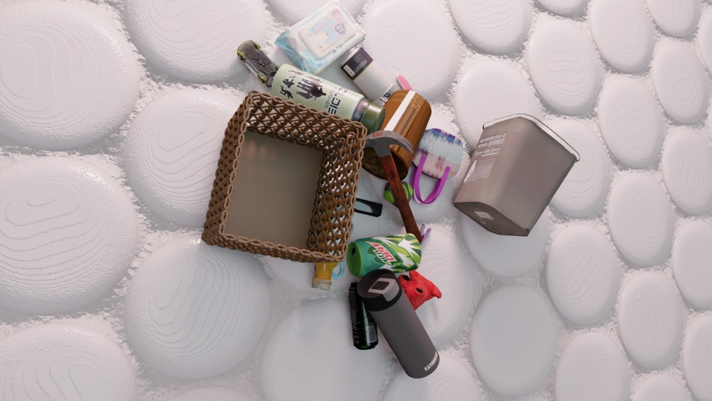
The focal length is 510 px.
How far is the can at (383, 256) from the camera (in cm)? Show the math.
Opposite edges: (346, 259), (421, 251)
Physical span parallel to the image plane ≈ 16.2 cm
Span in the image = √((421 − 346)² + (259 − 251)²) = 75 px
Depth = focal length × physical span / span in the image = 510 × 16.2 / 75 = 110.2 cm
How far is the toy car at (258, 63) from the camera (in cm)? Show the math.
Opposite edges: (240, 44), (273, 80)
Physical span parallel to the image plane ≈ 10.0 cm
Span in the image = √((273 − 240)² + (80 − 44)²) = 49 px
Depth = focal length × physical span / span in the image = 510 × 10.0 / 49 = 104.1 cm
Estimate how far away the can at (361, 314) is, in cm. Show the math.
Opposite edges: (357, 282), (364, 350)
Physical span parallel to the image plane ≈ 14.3 cm
Span in the image = √((364 − 357)² + (350 − 282)²) = 68 px
Depth = focal length × physical span / span in the image = 510 × 14.3 / 68 = 107.2 cm
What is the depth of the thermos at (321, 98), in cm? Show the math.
Opposite edges: (273, 76), (383, 121)
Physical span parallel to the image plane ≈ 24.0 cm
Span in the image = √((383 − 273)² + (121 − 76)²) = 119 px
Depth = focal length × physical span / span in the image = 510 × 24.0 / 119 = 102.9 cm
